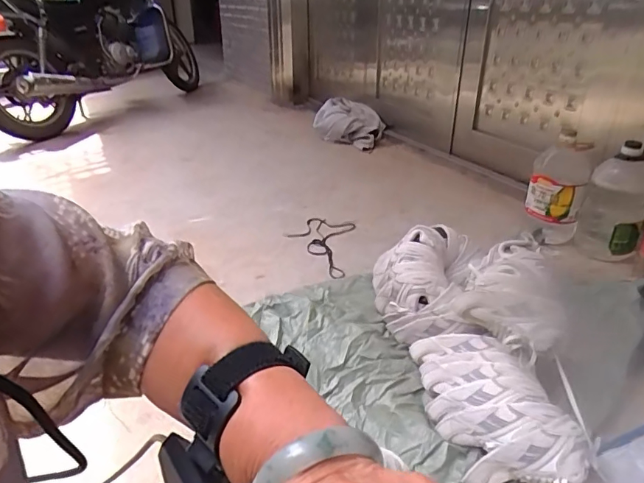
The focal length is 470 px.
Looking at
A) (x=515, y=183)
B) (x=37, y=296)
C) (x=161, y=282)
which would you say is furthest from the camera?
(x=515, y=183)

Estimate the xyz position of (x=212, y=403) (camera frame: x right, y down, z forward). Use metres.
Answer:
(-0.055, 0.082, 0.238)

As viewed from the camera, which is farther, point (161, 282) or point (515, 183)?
point (515, 183)

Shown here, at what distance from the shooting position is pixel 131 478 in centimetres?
88.0

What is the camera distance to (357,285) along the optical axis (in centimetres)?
127.7

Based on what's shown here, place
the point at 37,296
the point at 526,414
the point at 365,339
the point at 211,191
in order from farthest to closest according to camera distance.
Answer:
1. the point at 211,191
2. the point at 365,339
3. the point at 526,414
4. the point at 37,296

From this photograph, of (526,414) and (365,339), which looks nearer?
(526,414)

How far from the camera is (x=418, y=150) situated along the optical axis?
214.4cm

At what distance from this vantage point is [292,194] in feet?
6.399

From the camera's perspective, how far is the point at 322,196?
6.331ft

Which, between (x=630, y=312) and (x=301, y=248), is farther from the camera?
(x=301, y=248)

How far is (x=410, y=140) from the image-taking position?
2242mm

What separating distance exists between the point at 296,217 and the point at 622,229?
1028 millimetres

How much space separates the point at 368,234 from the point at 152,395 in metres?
1.361

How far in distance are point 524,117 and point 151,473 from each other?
163.0cm

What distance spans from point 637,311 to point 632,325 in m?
0.033

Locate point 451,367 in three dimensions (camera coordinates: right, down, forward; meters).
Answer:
(0.254, 0.248, 0.922)

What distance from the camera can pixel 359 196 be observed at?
1909mm

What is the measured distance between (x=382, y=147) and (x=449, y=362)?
63.52 inches

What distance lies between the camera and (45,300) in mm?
248

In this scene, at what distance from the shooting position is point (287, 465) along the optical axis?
0.203m

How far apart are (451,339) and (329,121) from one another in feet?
5.911

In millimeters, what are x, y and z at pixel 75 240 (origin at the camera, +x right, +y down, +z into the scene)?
(-142, -1, 270)
